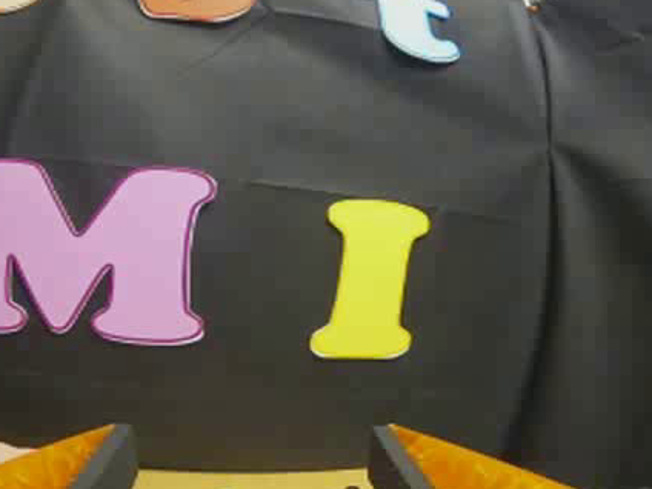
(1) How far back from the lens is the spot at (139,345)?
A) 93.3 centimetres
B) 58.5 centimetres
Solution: B
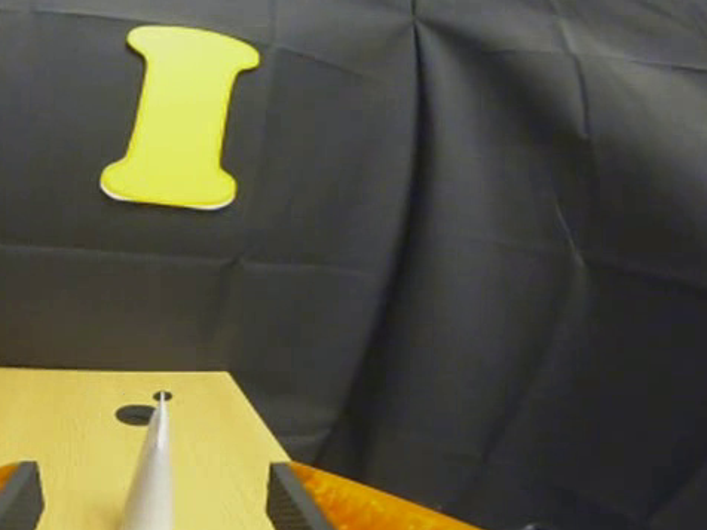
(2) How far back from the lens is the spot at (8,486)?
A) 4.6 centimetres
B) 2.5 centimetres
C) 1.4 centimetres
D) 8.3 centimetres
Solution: D
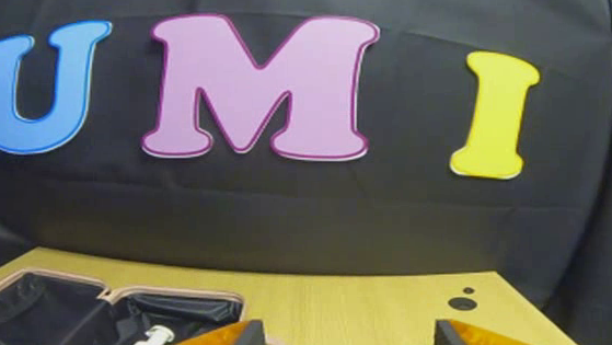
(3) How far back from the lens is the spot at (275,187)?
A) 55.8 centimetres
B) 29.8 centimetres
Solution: A
